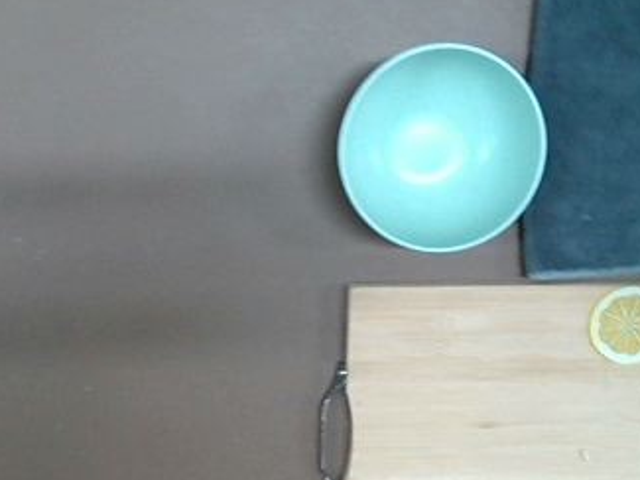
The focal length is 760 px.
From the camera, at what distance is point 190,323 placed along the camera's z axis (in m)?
0.555

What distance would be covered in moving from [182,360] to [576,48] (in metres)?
0.357

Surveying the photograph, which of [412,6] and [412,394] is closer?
[412,6]

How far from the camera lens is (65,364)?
551 mm

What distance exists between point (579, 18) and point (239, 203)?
26.7 centimetres

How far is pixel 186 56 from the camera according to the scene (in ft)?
1.722

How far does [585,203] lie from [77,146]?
0.365 metres

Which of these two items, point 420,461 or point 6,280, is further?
point 420,461

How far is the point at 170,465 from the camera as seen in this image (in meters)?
0.572

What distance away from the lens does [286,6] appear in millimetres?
527

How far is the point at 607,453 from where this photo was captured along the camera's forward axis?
59.3 centimetres

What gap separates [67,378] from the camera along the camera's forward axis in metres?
0.553

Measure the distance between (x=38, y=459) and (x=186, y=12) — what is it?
34.9 centimetres

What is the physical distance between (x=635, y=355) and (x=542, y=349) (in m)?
0.068

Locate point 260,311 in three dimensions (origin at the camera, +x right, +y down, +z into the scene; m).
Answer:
(-0.044, 0.053, 0.560)

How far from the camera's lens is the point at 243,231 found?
0.549m

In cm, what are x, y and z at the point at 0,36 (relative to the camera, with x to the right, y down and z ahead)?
(-22.0, -14.1, 51.0)

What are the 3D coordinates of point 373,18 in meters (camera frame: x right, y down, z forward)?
(0.035, -0.152, 0.534)

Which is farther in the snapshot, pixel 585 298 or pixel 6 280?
pixel 585 298

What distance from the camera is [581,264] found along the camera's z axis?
0.571 m

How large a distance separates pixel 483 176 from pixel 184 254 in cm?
21.7
